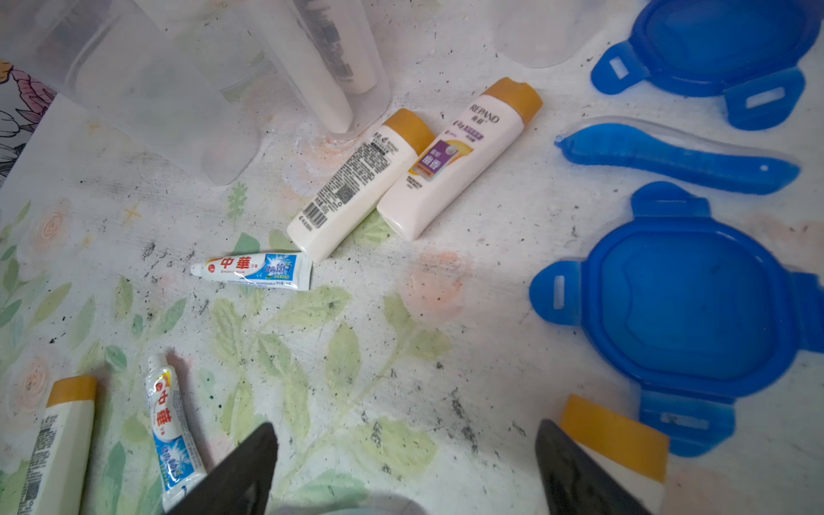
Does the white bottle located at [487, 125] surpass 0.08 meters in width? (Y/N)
N
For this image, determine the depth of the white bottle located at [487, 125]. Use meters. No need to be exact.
about 0.18 meters
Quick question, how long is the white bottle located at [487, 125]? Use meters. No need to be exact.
about 0.12 meters
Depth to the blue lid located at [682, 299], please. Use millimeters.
about 144 millimeters
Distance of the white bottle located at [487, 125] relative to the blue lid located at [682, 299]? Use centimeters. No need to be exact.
about 14 centimeters
